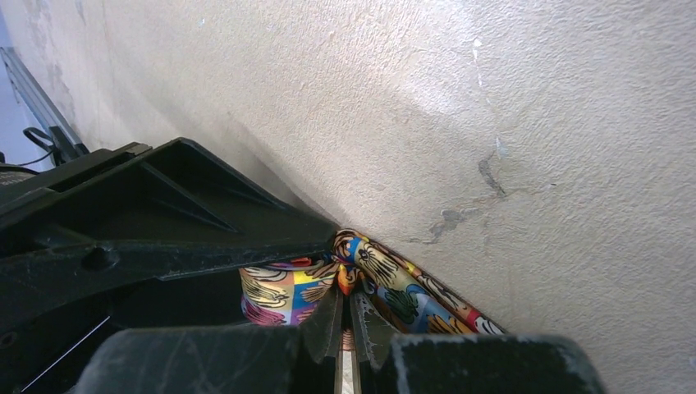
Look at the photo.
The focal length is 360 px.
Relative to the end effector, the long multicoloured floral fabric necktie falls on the right.
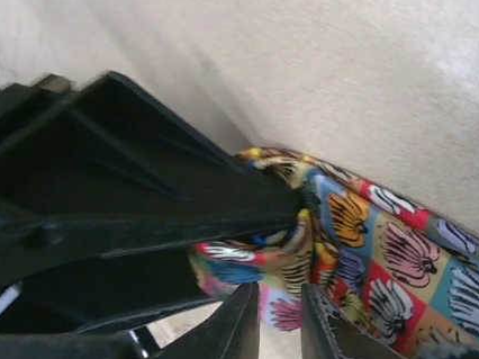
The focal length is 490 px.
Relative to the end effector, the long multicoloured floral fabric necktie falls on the right.
